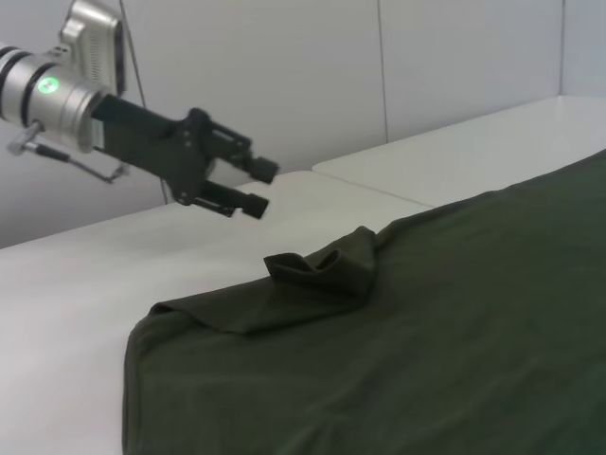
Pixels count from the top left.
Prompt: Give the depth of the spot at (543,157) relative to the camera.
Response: 77.6 cm

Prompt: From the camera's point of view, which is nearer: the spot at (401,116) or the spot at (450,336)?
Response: the spot at (450,336)

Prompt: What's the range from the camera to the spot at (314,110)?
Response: 90.6 cm

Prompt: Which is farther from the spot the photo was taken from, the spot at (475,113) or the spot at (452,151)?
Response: the spot at (475,113)

